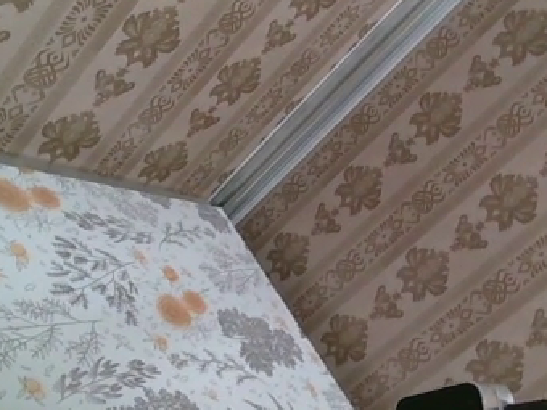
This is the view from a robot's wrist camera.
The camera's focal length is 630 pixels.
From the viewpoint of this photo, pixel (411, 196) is 776 millimeters away.
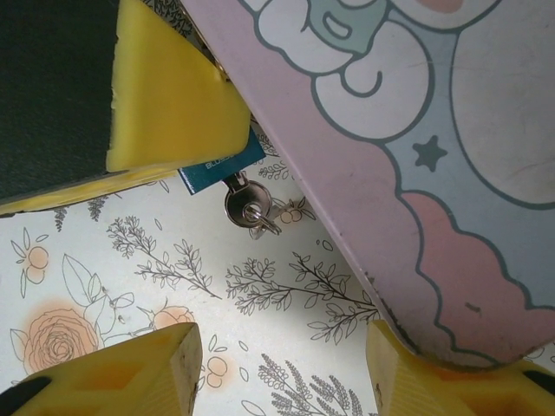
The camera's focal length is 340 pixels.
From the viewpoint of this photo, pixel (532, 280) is 58 millimeters away.
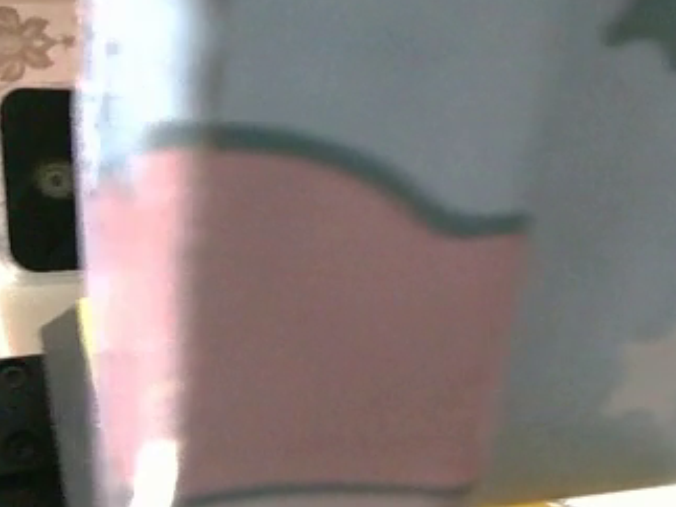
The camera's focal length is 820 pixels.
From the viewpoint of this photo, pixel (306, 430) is 50 millimeters away.
